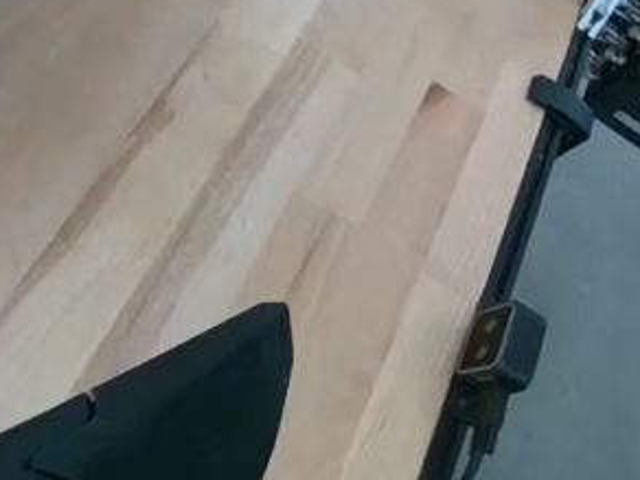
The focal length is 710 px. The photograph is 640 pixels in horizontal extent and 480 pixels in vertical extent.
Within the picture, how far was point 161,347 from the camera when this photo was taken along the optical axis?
394 millimetres

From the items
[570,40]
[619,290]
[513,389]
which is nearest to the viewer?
[513,389]

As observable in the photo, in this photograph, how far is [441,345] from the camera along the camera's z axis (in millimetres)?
440

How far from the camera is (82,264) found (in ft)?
1.296

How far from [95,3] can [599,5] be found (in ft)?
1.285

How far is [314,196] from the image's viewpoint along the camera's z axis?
44.7cm

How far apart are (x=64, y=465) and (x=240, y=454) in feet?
0.100

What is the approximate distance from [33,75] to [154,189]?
0.288 feet

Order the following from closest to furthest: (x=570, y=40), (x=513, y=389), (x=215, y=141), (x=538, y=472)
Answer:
(x=513, y=389)
(x=215, y=141)
(x=570, y=40)
(x=538, y=472)

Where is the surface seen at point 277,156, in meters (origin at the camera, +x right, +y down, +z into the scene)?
(-0.024, -0.051, 0.448)

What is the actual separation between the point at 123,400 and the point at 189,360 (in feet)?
0.034

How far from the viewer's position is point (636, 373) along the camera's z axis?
1489mm

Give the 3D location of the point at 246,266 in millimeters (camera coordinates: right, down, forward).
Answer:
(-39, 14, 421)

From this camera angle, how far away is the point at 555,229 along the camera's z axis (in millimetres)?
1542

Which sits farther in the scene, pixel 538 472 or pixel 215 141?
pixel 538 472

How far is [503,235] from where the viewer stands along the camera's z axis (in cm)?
48.0

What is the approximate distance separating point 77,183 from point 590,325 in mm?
1321

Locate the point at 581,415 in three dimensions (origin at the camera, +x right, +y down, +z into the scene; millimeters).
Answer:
(540, 366, 1413)

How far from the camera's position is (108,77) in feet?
1.415

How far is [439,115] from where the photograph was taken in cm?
49.7

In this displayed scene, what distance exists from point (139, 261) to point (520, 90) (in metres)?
0.303

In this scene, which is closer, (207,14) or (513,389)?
(513,389)

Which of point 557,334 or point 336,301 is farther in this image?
point 557,334
